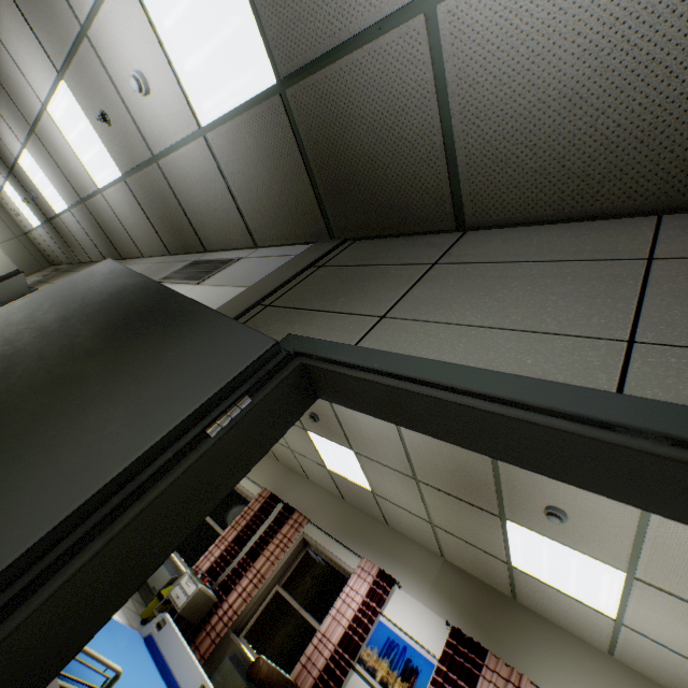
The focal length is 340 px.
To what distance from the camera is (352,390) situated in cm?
126

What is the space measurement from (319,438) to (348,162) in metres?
4.12

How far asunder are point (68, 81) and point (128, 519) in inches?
183

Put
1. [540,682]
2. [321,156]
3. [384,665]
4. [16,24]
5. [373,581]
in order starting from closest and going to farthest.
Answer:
[321,156] < [16,24] < [540,682] < [384,665] < [373,581]

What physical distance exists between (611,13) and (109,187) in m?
5.29

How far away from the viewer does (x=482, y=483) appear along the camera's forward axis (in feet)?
11.0

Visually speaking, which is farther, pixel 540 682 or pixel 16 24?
pixel 540 682

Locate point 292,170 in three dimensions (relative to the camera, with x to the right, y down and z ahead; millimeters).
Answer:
(-359, -1222, 2422)

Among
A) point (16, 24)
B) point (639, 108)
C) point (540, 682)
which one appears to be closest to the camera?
point (639, 108)

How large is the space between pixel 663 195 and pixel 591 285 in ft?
1.94

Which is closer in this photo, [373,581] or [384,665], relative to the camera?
[384,665]

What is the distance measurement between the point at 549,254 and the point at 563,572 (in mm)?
3546

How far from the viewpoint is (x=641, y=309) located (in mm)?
1008

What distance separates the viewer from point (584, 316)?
1.06 meters

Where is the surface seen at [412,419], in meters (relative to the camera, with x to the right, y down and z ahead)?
(0.22, 0.25, 1.13)

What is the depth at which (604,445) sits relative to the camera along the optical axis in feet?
2.41

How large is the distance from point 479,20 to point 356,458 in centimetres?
462

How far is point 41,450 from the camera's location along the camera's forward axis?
1.08 meters

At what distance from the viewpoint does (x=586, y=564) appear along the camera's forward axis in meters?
3.11

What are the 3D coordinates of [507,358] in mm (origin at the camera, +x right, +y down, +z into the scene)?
(485, 43, 1018)

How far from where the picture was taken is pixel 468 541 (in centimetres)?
430

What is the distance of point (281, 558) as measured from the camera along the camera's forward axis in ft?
19.2
